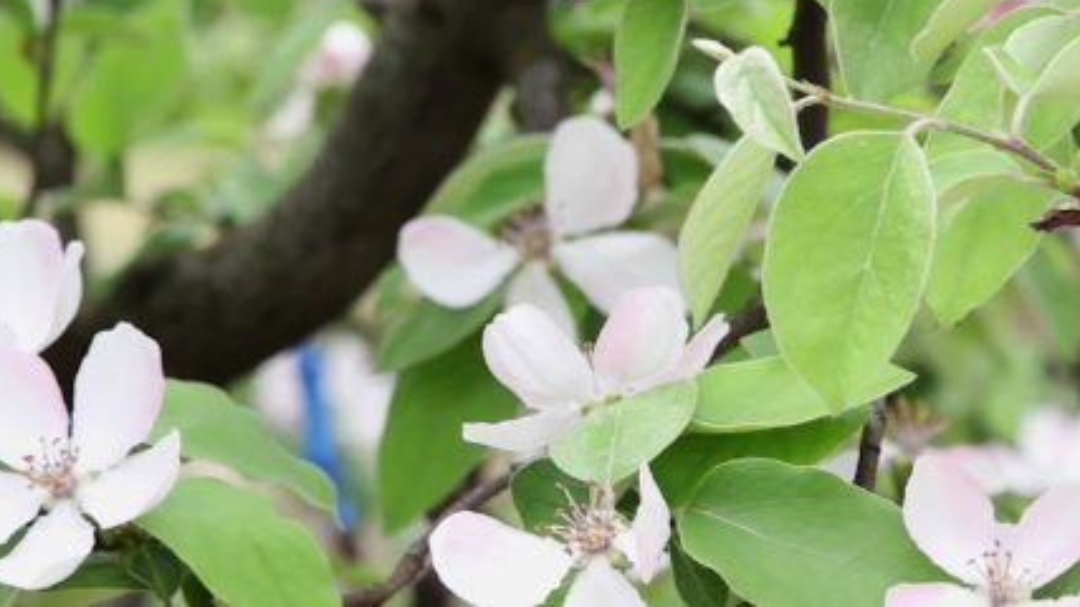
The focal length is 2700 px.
- What's your best estimate of how long the green leaf @ [848, 259] is? Write numbers in words.
- four centimetres
